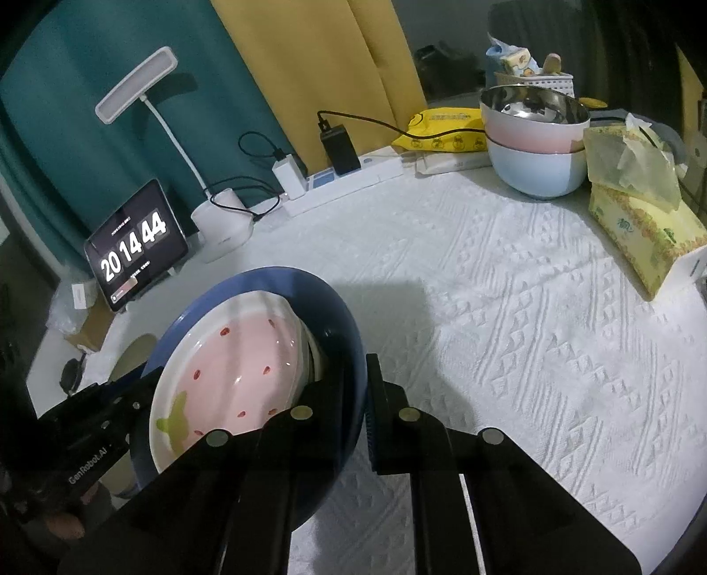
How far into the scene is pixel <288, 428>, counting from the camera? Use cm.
7.1 centimeters

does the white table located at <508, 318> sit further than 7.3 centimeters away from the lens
yep

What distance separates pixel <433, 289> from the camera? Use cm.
21.0 centimeters

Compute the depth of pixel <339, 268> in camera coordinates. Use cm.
27.2 centimeters

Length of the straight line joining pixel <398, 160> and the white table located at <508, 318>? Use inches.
10.9 inches

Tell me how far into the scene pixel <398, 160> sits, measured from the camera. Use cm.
35.1 centimeters

